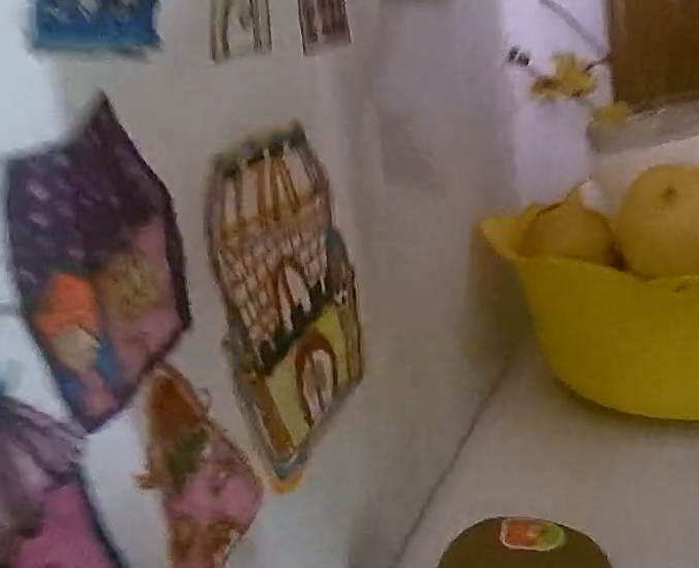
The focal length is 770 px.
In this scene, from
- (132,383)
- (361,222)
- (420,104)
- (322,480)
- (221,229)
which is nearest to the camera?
(132,383)

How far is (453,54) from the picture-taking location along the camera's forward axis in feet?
1.302

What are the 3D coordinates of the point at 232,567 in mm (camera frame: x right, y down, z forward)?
(-35, 76, 200)

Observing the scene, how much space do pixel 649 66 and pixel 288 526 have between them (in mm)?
381

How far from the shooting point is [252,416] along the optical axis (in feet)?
0.723

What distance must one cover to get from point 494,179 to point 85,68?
314 millimetres

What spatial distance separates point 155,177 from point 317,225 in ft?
0.275

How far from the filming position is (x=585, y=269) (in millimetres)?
330

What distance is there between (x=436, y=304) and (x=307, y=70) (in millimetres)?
145

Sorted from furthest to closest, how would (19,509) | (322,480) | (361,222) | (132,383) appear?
(361,222) > (322,480) > (132,383) > (19,509)

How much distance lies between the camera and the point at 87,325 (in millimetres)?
168

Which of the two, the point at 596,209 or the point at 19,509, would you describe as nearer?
the point at 19,509

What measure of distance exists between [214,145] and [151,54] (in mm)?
35

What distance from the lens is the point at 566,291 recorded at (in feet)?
1.146

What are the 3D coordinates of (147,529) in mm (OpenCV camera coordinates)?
(-51, 56, 174)

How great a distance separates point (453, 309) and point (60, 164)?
254 mm

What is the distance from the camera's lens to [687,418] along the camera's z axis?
0.349 meters

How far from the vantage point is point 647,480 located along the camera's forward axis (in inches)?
12.85

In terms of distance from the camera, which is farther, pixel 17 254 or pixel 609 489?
pixel 609 489

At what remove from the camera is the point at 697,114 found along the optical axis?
0.340 meters

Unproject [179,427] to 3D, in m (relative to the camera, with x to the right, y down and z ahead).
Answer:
(-0.045, 0.035, 0.192)

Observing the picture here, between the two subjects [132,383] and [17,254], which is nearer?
[17,254]

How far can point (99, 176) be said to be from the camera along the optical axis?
0.568 ft
